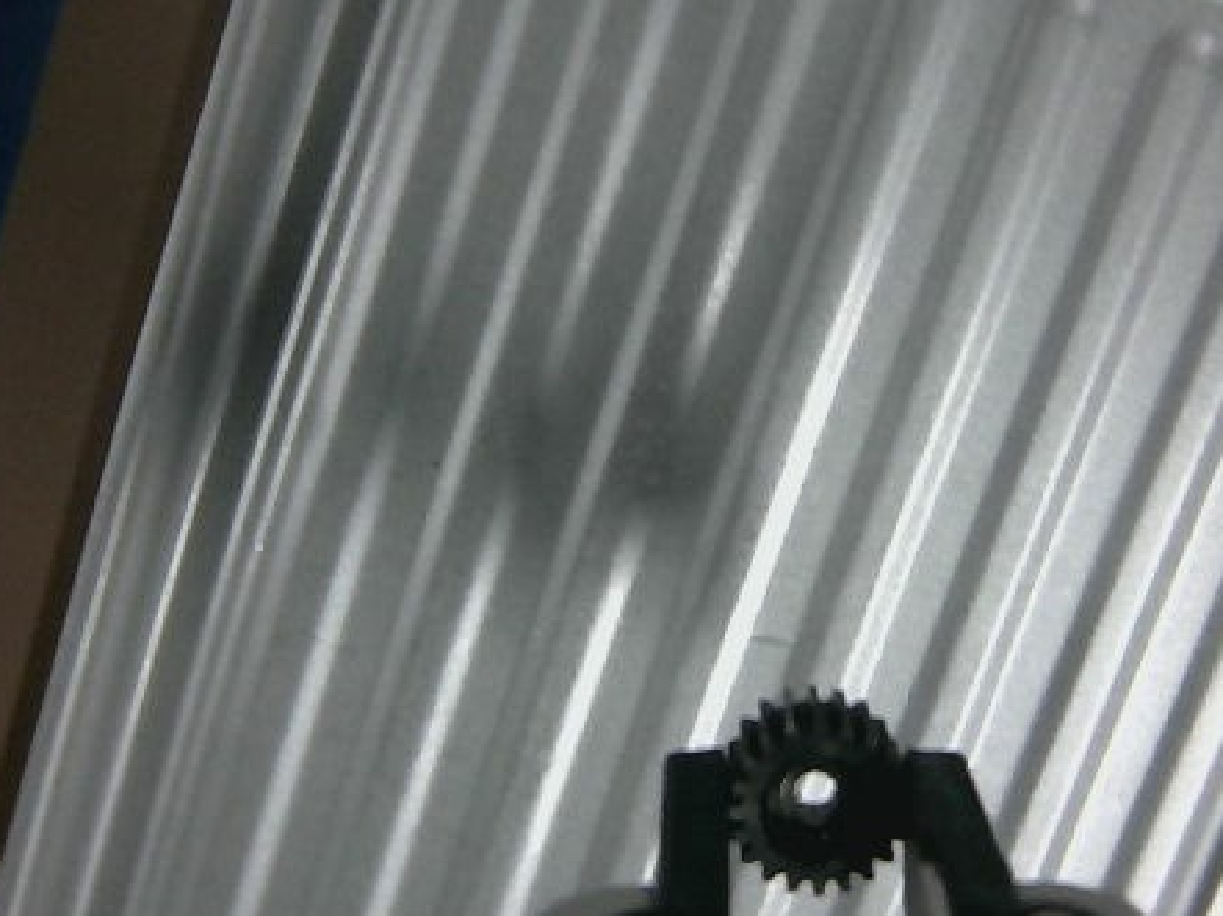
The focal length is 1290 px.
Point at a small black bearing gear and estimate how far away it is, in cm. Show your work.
Location: (814, 762)
Edge pixels: (808, 693), (823, 889)
Size in the image = √((823 - 808)² + (889 - 693)²) = 197 px
Real size ≈ 2.1 cm
Depth = focal length · real size / size in the image = 1290 · 2.1 / 197 = 13.8 cm
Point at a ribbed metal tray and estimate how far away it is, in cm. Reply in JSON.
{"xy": [900, 208], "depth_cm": 19.2}
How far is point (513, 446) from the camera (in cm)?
19.5
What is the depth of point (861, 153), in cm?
19.0
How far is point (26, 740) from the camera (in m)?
0.200
